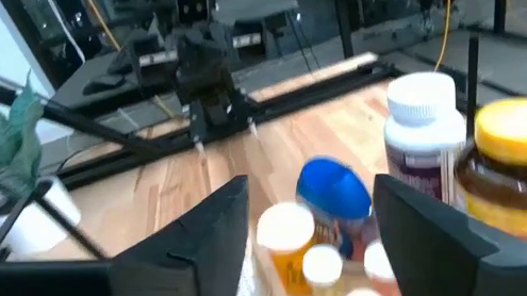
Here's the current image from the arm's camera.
claw alignment to the white cap near [322, 265]	1.4 centimeters to the right, 11.0 centimeters down
the yellow cap near [523, 125] lateral position vs fingertips	12.0 centimeters to the right
depth to the white cap near [322, 265]	23.0 centimeters
jaw tip to the white bottle near [425, 132] distance	17.9 centimeters
fingertips to the yellow cap near [523, 125] along approach axis	8.1 centimeters
